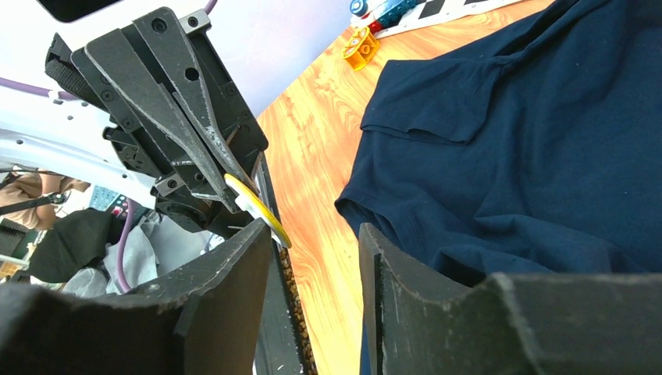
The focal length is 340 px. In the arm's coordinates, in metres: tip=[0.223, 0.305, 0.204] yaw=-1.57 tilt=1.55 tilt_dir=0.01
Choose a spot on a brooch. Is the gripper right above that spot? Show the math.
Brooch: pixel (254, 206)
Spot straight below the gripper: (464, 324)
Error right in the picture ≈ -0.022 m
Error up in the picture ≈ 0.010 m
Picture right, in the arm's axes = (cos(yaw), sin(yaw)) = (cos(-1.57), sin(-1.57)) = (0.001, -1.000)
Picture up, in the arm's axes = (-sin(yaw), cos(yaw)) = (1.000, 0.001)
Move = error right × picture right + error up × picture up = -0.022 × (0.001, -1.000) + 0.010 × (1.000, 0.001) = (0.010, 0.022) m
Target = tip + move = (0.223, 0.305) + (0.010, 0.022) = (0.233, 0.327) m
Length of the move = √(0.010² + 0.022²) = 0.024 m
Lined up (within 0.02 m)? 0.024 ≥ 0.02, so no
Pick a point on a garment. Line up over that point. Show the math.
Garment: pixel (531, 156)
Spot straight below the gripper: (464, 324)
Error right in the picture ≈ 0.093 m
Error up in the picture ≈ 0.121 m
Picture right, in the arm's axes = (cos(yaw), sin(yaw)) = (cos(-1.57), sin(-1.57)) = (0.001, -1.000)
Picture up, in the arm's axes = (-sin(yaw), cos(yaw)) = (1.000, 0.001)
Move = error right × picture right + error up × picture up = 0.093 × (0.001, -1.000) + 0.121 × (1.000, 0.001) = (0.121, -0.093) m
Target = tip + move = (0.223, 0.305) + (0.121, -0.093) = (0.344, 0.212) m
Length of the move = √(0.121² + (-0.093)²) = 0.153 m
Lined up before moving (within 0.02 m)? 0.153 ≥ 0.02, so no
